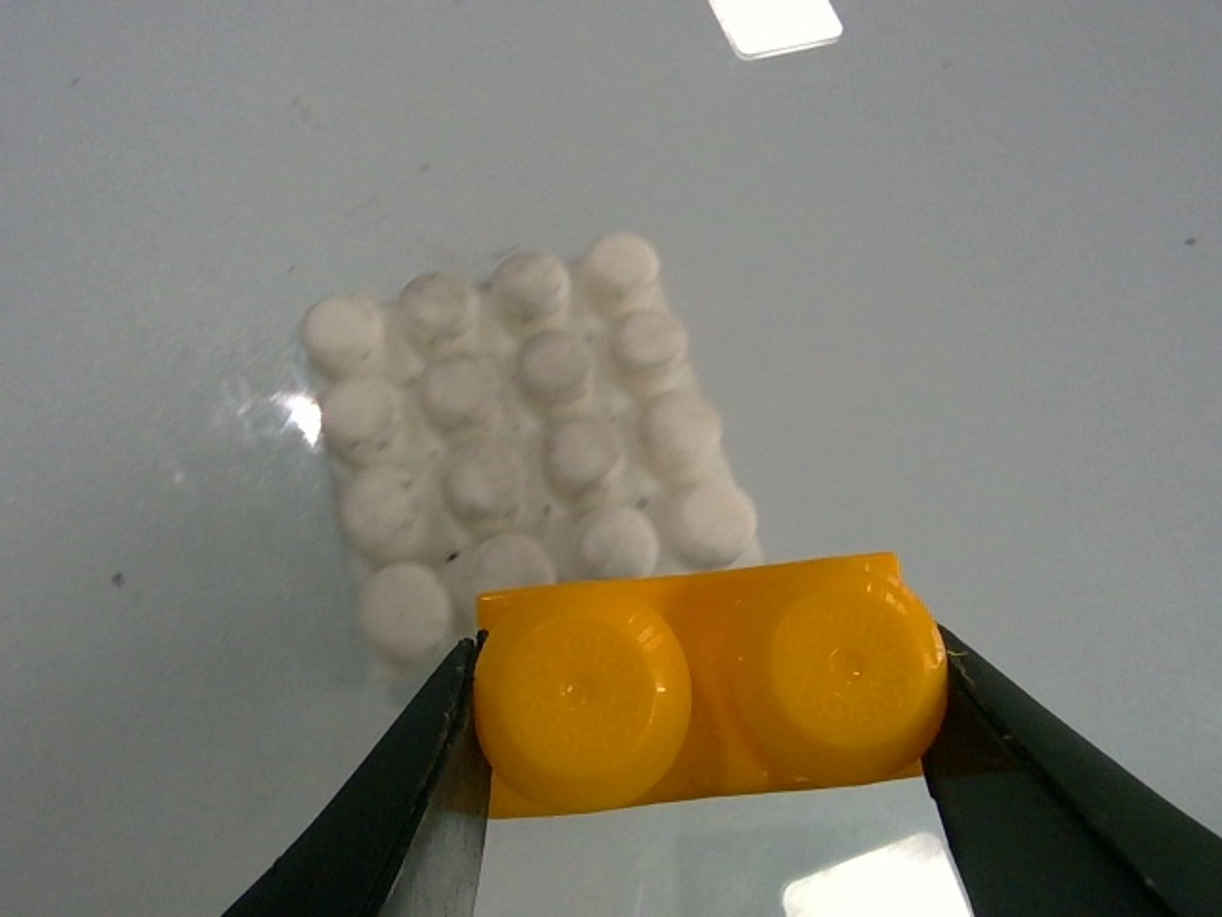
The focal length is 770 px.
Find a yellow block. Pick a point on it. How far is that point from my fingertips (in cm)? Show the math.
Where the fingertips would meet: pixel (677, 630), depth ~ 10.2 cm
Yellow block: pixel (783, 677), depth ~ 9.1 cm
Ahead = object depth - fingertip depth = 9.1 - 10.2 = -1.1 cm
Right of the fingertips ~ 1.2 cm
Down from the fingertips ~ 0.3 cm
Distance = sqrt(ahead**2 + right**2 + down**2) = sqrt((-1.1)**2 + 1.2**2 + 0.3**2) = 1.7 cm
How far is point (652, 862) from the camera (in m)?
0.226
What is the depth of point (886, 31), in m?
0.348
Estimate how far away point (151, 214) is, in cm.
28.9
